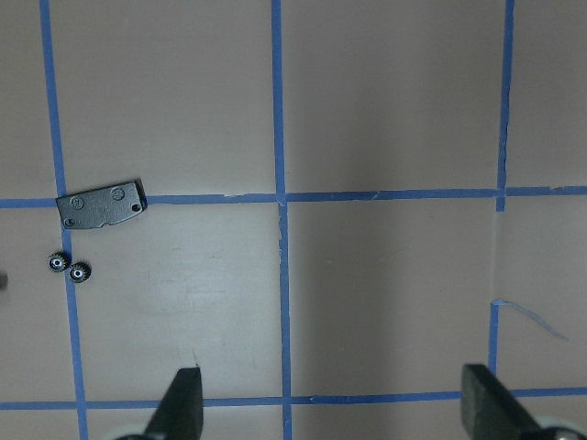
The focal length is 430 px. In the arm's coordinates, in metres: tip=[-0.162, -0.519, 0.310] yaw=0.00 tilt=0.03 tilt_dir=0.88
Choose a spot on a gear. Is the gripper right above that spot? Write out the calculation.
Gear: at (58, 260)
Spot straight below the gripper: (303, 247)
Error right in the image ≈ -0.271 m
Error up in the image ≈ -0.009 m
Image right, in the arm's axes = (cos(yaw), sin(yaw)) = (cos(0.00), sin(0.00)) = (1.000, 0.000)
Image up, in the arm's axes = (-sin(yaw), cos(yaw)) = (0.000, 1.000)
Move = error right * image right + error up * image up = -0.271 * (1.000, 0.000) + (-0.009) * (0.000, 1.000) = (-0.271, -0.009) m
Goal = tip + move = (-0.162, -0.519) + (-0.271, -0.009) = (-0.433, -0.528) m
Distance to move = sqrt((-0.271)^2 + (-0.009)^2) = 0.271 m
Lined up (within 0.02 m)? 0.271 >= 0.02, so no
